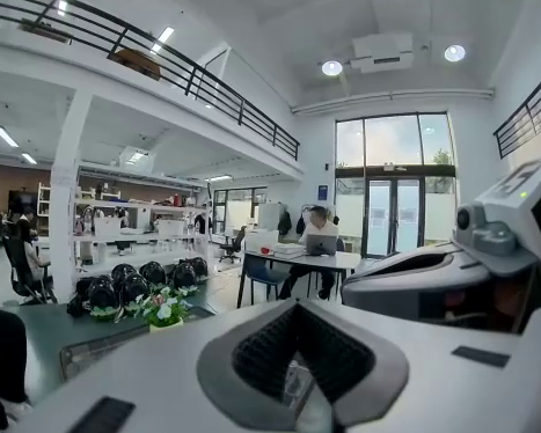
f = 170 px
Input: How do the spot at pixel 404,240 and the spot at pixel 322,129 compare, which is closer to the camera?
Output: spot at pixel 404,240
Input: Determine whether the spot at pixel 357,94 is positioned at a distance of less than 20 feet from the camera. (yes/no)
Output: yes
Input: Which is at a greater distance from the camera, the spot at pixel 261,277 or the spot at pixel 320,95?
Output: spot at pixel 320,95
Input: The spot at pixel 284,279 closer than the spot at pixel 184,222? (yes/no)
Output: yes
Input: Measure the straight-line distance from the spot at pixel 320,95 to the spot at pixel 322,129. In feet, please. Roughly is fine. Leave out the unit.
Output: 4
